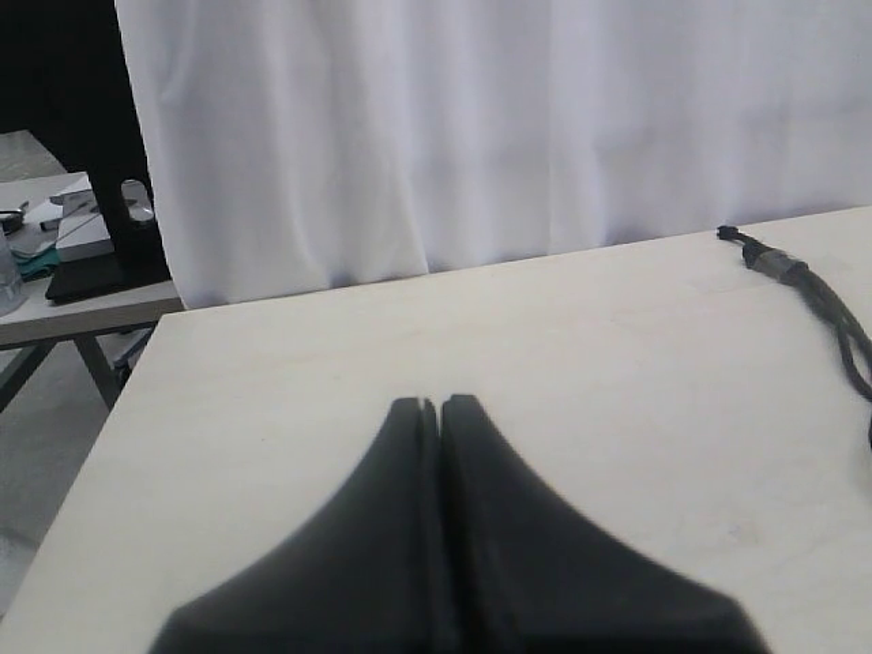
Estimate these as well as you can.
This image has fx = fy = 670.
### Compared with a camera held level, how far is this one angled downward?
about 28 degrees

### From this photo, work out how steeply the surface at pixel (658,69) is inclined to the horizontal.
about 87 degrees

